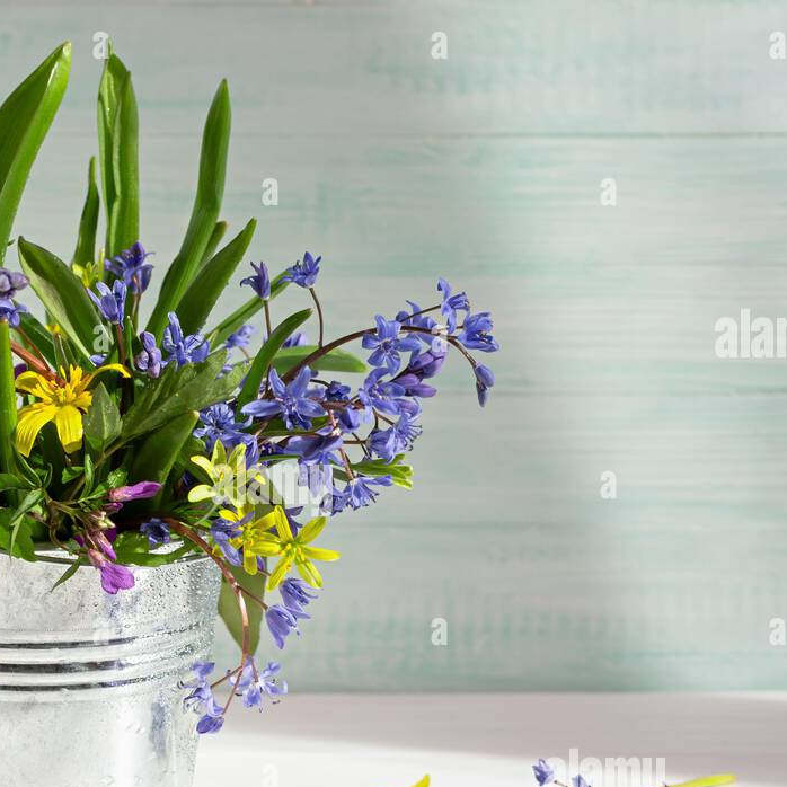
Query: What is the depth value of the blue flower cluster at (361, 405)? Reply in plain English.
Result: The estimated depth of the blue flower cluster at (361, 405) from the camera is 58 centimeters.
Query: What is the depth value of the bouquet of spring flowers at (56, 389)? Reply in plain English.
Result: The estimated depth of the bouquet of spring flowers at (56, 389) from the camera is 58 centimeters.
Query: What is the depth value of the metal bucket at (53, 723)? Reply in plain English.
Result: The estimated depth of the metal bucket at (53, 723) from the camera is 59 centimeters.
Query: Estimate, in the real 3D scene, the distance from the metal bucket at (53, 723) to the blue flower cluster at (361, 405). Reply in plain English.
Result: The straight-line distance between the metal bucket at (53, 723) and the blue flower cluster at (361, 405) is 13 centimeters.
